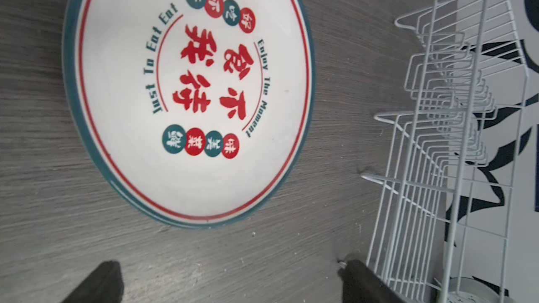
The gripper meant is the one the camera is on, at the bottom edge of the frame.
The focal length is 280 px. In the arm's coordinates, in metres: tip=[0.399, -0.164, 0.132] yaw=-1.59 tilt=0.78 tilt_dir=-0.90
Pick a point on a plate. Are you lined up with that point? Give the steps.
Plate: pixel (189, 50)
Spot straight below the gripper: (116, 200)
Gap right in the image ≈ 0.042 m
Gap up in the image ≈ 0.097 m
Image right, in the arm's axes = (cos(yaw), sin(yaw)) = (cos(-1.59), sin(-1.59)) = (-0.019, -1.000)
Image up, in the arm's axes = (-sin(yaw), cos(yaw)) = (1.000, -0.019)
Move = gap right · image right + gap up · image up = 0.042 · (-0.019, -1.000) + 0.097 · (1.000, -0.019) = (0.096, -0.044) m
Target = tip + move = (0.399, -0.164) + (0.096, -0.044) = (0.495, -0.208) m
Distance to move = √(0.096² + (-0.044)²) = 0.106 m
Lined up (within 0.02 m)? 0.106 ≥ 0.02, so no
